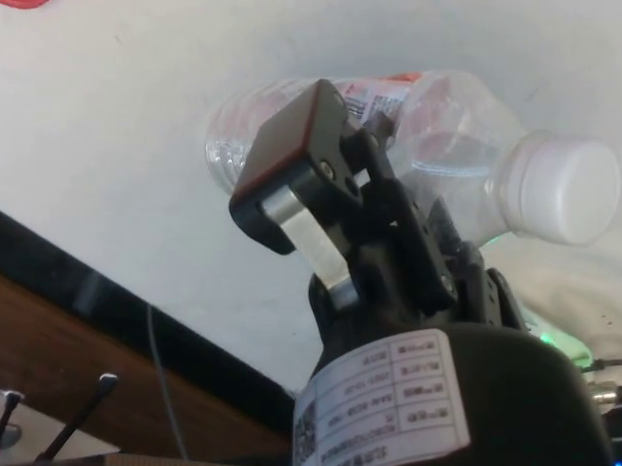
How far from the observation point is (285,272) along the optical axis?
2.320 feet

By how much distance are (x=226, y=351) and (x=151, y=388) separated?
286 millimetres

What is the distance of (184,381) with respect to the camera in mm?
1054

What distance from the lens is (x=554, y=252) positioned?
24.20 inches

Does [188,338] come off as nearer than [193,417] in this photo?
Yes

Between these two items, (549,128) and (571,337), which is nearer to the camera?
(549,128)

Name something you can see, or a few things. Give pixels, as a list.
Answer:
- cap [568, 188]
- bottle [463, 142]

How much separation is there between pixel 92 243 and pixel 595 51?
0.53 meters

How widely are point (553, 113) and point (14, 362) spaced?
94.8 centimetres

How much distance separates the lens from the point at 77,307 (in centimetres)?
91.2

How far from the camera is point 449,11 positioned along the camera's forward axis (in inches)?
17.12

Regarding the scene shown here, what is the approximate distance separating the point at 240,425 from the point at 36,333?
413mm

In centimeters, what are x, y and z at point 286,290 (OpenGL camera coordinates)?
(-3.0, -6.9, -73.7)

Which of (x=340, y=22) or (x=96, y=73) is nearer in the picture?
(x=340, y=22)

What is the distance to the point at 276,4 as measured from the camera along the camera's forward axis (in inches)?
17.54

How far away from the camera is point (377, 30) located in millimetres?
452

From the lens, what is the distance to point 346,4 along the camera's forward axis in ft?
1.44

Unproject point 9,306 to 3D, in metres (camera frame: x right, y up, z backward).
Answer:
(-0.437, -0.106, -0.905)
